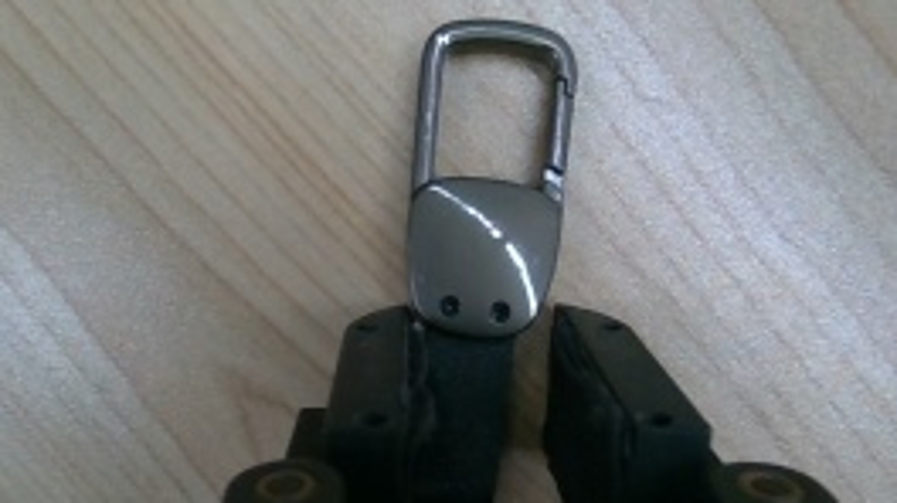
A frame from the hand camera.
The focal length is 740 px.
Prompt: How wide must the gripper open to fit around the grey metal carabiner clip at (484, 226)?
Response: 2.0cm

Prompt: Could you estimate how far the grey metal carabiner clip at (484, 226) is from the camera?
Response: 9.9cm

